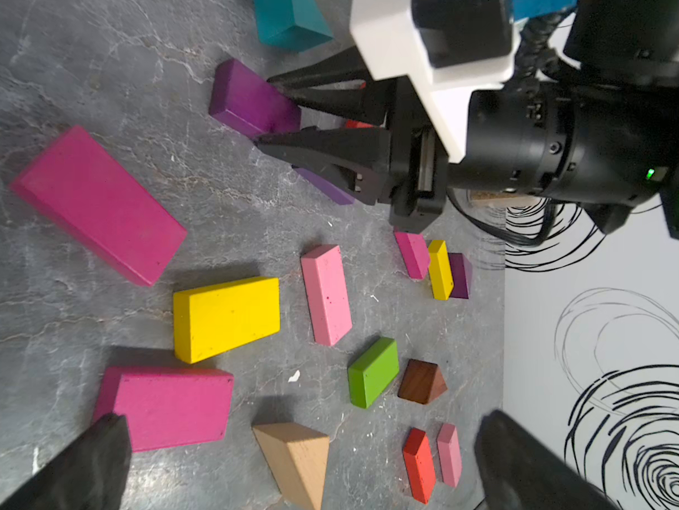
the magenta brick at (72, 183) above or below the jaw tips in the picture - above
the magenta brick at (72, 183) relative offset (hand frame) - left 82 millimetres, up 37 millimetres and forward 63 millimetres
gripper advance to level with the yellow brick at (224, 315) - 83 millimetres
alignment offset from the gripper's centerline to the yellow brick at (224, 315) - left 37 millimetres and down 37 millimetres
